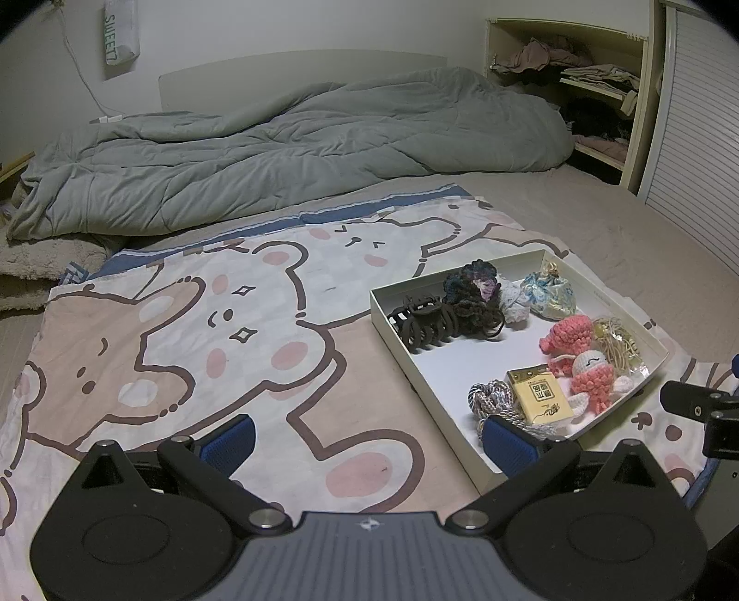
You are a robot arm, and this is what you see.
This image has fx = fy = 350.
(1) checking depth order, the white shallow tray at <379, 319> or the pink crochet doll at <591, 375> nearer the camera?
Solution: Closer: the pink crochet doll
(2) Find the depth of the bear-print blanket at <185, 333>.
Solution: Maybe 43.7 cm.
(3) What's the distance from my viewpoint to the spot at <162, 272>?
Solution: Roughly 53.1 cm from the viewpoint.
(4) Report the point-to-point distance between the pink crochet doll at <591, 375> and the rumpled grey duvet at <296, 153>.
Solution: Estimated: 80.0 cm.
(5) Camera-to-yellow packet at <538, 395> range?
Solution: The depth is 31.9 cm.
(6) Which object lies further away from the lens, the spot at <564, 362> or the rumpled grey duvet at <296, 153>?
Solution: The more distant is the rumpled grey duvet at <296, 153>.
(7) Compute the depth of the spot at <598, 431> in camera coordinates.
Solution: Close to 30.5 cm.
